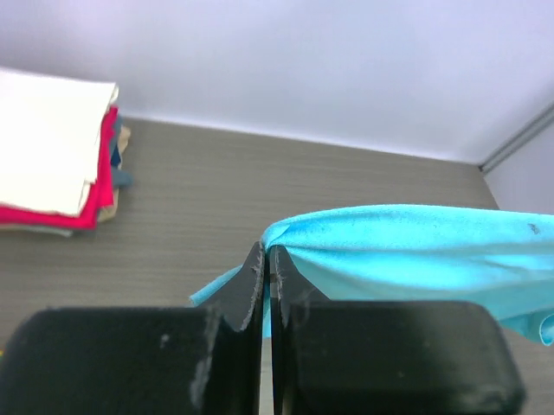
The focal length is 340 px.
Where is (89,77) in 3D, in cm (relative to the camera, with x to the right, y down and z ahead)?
(-34.3, -24.1, 61.3)

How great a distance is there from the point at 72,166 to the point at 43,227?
0.11 m

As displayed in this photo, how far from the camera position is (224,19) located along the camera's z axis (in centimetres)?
55.1

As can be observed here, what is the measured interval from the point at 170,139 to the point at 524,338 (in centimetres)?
80.1

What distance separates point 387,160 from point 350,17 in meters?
0.37

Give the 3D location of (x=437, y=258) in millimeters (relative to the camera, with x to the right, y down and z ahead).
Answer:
(81, 25, 172)

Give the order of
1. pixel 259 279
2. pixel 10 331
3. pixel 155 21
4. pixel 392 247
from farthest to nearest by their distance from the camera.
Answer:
pixel 155 21 > pixel 10 331 > pixel 392 247 > pixel 259 279

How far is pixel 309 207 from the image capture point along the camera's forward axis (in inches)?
26.84

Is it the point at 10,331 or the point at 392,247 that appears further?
the point at 10,331

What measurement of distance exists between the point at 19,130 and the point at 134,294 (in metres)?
0.28

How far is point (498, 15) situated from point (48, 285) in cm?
85.3

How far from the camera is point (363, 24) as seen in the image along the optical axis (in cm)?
58.3

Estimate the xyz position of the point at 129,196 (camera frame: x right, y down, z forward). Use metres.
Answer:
(-0.255, -0.022, 0.581)

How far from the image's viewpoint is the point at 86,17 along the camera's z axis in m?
0.53

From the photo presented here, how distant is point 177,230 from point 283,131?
1.120 ft

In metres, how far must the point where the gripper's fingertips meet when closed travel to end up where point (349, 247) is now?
0.04

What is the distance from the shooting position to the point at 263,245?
0.456 feet

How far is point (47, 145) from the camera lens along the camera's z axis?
1.489 feet

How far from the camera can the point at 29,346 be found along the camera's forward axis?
0.100 ft

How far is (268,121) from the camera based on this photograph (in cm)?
74.6

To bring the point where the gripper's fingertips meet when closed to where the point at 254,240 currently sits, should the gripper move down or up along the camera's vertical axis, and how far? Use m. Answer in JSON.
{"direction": "down", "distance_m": 0.037}

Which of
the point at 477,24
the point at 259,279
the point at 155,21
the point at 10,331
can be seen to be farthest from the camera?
the point at 477,24

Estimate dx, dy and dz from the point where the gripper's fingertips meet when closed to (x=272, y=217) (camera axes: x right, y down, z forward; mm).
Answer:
(-7, -3, 495)

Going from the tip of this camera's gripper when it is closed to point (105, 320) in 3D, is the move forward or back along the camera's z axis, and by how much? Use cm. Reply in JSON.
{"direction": "back", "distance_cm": 11.7}

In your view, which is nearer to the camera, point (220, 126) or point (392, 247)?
point (392, 247)

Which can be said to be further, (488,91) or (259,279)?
(488,91)

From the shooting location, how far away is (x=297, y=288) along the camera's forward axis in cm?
9.3
